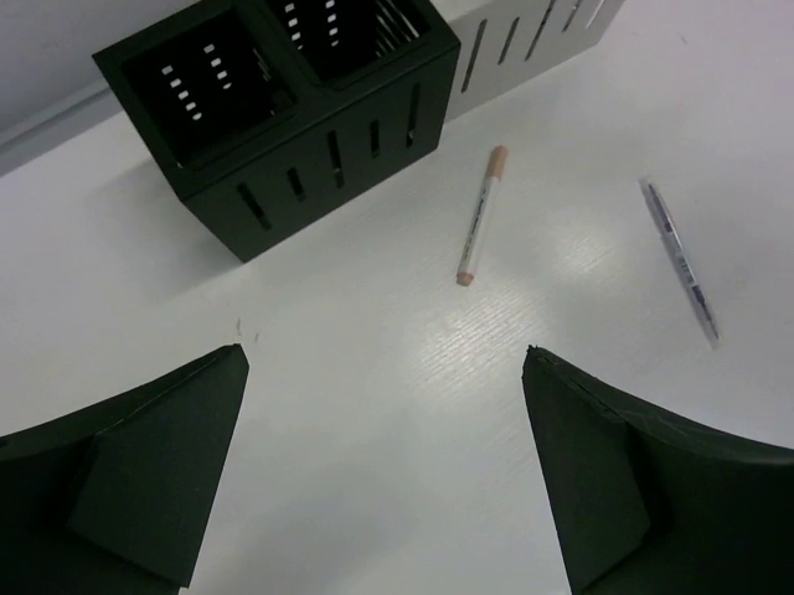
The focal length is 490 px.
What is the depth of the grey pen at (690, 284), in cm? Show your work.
Actual size ≈ 14.9 cm
Endpoints: (645, 180), (717, 345)
Apparent size = √((717 − 645)² + (345 − 180)²) = 180 px
Distance = focal length × actual size / apparent size = 490 × 14.9 / 180 = 40.6 cm
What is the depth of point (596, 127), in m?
0.425
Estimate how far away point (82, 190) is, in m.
0.396
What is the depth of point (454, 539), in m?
0.350
